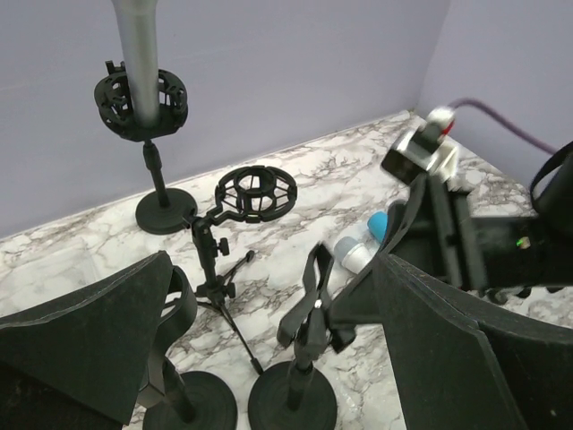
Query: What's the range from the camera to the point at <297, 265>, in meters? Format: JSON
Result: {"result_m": 0.584}
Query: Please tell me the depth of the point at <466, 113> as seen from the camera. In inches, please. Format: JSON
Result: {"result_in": 33.4}
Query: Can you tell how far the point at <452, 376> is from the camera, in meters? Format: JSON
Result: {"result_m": 0.080}
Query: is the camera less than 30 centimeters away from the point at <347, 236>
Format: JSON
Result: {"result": false}
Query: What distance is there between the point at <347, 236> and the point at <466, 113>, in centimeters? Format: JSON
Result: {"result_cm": 51.6}
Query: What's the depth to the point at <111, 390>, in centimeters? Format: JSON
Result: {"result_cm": 9.8}
